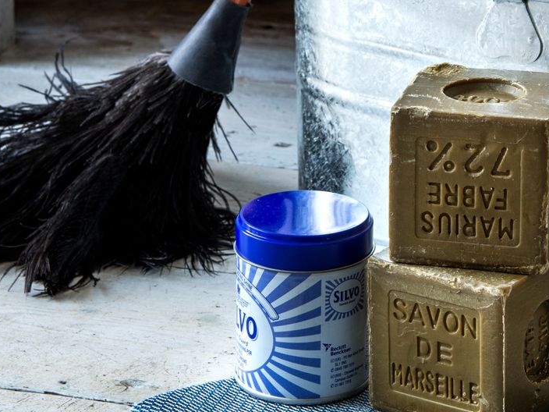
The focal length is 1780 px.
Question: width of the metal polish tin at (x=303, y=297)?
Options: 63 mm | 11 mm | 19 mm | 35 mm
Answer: 63 mm

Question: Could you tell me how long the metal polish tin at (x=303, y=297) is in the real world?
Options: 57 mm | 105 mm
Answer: 105 mm

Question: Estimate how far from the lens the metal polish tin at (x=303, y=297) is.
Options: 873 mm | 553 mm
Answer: 873 mm

